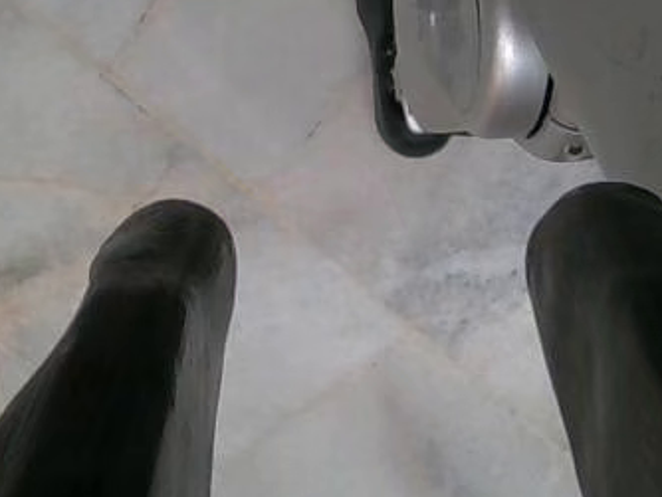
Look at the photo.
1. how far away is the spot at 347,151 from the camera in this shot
Approximately 585 mm
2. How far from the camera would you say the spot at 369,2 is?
Approximately 535 mm
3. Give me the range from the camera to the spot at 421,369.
Approximately 652 mm
